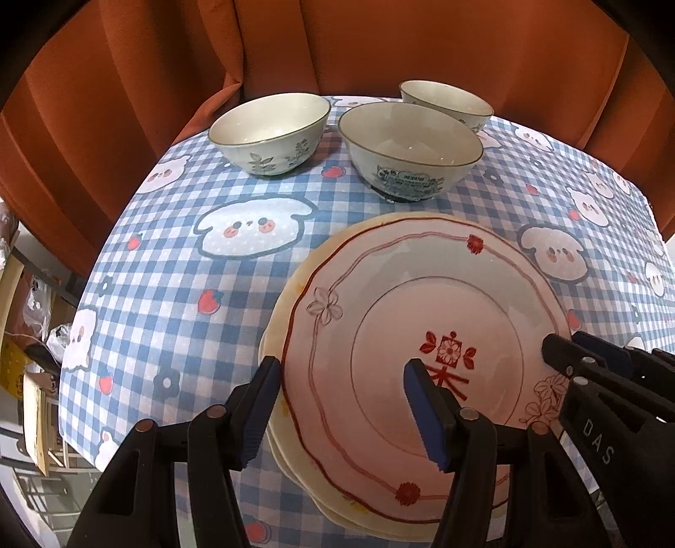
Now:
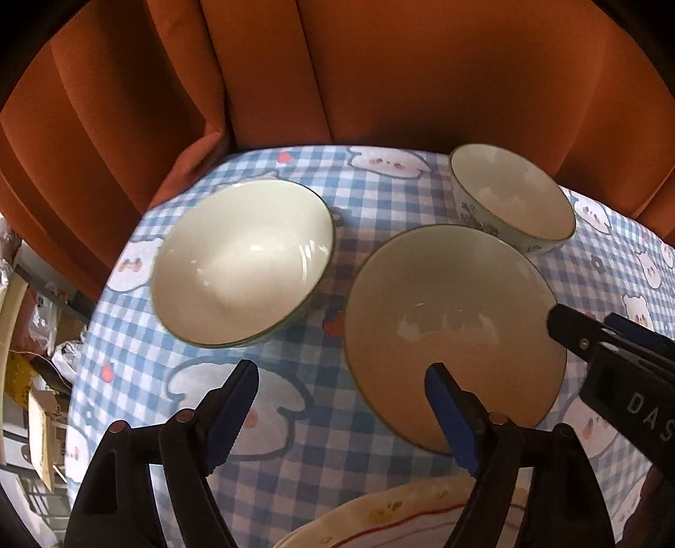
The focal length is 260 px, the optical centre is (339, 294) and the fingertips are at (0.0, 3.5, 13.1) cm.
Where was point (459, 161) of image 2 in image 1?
[407, 85]
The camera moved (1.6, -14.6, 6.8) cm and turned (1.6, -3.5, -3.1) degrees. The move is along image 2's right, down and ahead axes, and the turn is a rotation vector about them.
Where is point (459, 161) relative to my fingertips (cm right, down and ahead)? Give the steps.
In image 1: (407, 85)
Lens distortion: too large to triangulate
Depth by eye ≈ 18.4 cm
Right of the camera ≈ 10.2 cm
Down from the camera ≈ -11.4 cm
From the fingertips = (right, down, depth) - fingertips = (10.2, -11.4, 18.4) - (0.0, 3.5, 13.1) = (10.2, -14.9, 5.3) cm
Between the fingers? no
